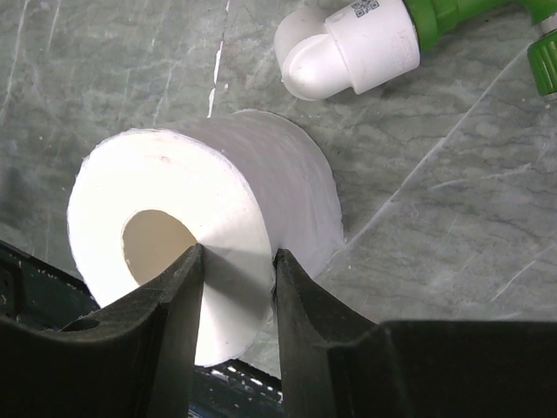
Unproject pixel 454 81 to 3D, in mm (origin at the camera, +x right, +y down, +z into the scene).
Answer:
(87, -63, 191)

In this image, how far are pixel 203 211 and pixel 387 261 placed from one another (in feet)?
0.438

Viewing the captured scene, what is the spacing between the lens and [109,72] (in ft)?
0.837

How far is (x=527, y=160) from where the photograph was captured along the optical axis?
0.191m

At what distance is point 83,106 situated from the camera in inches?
10.65

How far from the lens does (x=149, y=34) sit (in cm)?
23.7

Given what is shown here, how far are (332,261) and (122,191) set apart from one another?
14.0cm

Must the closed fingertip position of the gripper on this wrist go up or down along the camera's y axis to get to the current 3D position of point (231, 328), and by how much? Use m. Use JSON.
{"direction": "down", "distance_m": 0.029}

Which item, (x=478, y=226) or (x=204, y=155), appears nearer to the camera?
(x=204, y=155)

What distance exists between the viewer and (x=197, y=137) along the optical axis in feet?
0.442

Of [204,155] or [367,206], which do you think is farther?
[367,206]

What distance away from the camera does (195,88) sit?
0.237 meters

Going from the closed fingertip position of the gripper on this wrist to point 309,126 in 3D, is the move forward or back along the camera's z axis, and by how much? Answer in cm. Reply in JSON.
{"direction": "forward", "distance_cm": 7.2}

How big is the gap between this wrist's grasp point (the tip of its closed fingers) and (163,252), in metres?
0.038

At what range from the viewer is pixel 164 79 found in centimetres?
24.2

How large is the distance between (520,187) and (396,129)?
0.220ft

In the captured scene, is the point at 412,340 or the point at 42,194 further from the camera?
the point at 42,194

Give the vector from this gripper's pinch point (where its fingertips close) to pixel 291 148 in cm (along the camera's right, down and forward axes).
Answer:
(2.2, -4.8, 3.7)

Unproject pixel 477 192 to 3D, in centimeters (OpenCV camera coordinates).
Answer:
(10.3, -0.9, 20.2)

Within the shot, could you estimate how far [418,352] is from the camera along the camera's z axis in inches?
1.29

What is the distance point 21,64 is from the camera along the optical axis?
279 millimetres

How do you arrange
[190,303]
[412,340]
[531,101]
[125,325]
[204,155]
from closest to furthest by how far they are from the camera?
[412,340], [125,325], [190,303], [204,155], [531,101]

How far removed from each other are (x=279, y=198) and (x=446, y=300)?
13.5 centimetres

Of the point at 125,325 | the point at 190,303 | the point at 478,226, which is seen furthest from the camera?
the point at 478,226

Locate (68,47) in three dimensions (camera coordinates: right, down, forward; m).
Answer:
(-0.152, -0.117, 0.260)

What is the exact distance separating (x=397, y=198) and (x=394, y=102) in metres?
0.052
